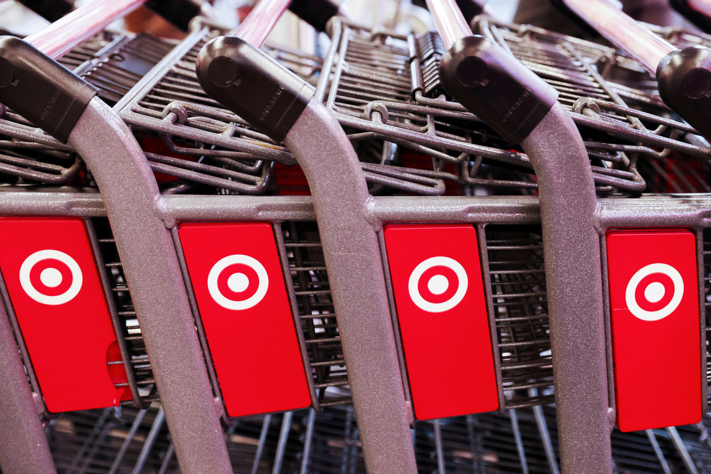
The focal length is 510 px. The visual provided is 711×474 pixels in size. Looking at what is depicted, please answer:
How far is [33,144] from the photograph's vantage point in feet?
2.98

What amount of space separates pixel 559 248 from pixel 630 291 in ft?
0.57

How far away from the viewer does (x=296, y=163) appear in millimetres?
862

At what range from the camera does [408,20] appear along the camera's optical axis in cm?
322

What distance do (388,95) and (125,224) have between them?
0.62 meters

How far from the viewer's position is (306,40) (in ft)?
9.59

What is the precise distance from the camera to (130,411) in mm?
1558

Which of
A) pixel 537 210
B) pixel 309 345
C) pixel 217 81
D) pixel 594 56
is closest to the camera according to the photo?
pixel 217 81

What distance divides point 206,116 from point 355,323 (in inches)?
21.8

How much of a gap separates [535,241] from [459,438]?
779 millimetres

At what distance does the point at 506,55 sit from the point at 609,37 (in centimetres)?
70

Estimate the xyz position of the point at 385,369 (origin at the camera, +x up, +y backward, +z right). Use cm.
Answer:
(-23, -87, 5)

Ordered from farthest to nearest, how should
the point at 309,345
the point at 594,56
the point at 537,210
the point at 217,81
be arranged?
the point at 594,56
the point at 309,345
the point at 537,210
the point at 217,81

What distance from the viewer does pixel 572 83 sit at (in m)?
1.26

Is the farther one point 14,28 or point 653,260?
point 14,28

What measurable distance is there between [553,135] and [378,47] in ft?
3.17

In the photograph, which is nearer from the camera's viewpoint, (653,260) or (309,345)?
(653,260)

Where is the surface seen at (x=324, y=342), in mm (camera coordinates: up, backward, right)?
(-207, -1004, -61)

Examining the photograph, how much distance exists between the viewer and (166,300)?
86 centimetres

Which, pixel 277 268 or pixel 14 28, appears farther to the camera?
pixel 14 28

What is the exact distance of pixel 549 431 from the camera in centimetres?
149

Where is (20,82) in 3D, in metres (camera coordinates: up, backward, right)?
(0.22, -0.72, -0.47)

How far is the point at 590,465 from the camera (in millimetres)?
899
